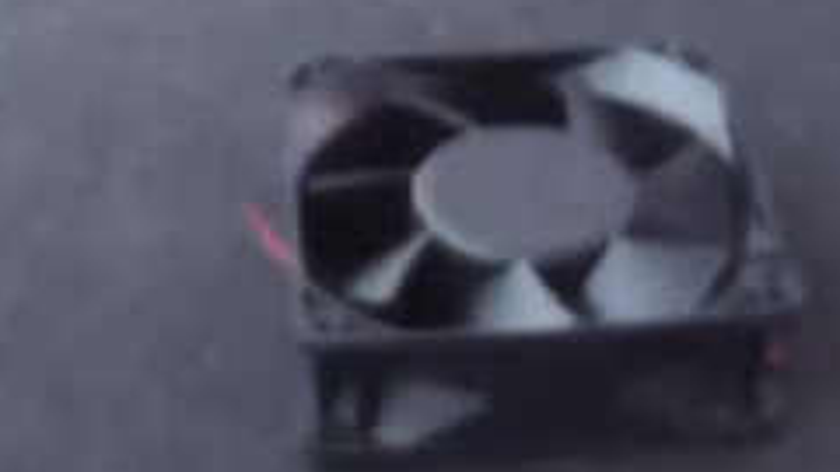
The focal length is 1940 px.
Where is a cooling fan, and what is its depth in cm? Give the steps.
Pixel: (540, 242)
Opposite edges: (295, 264), (777, 235)
Size in the image = √((777 − 295)² + (264 − 235)²) = 483 px
Physical size ≈ 9.2 cm
Depth = focal length × physical size ÷ size in the image = 1940 × 9.2 ÷ 483 = 37.0 cm
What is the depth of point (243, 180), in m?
0.430
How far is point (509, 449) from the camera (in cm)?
35.3
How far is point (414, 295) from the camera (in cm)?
35.4
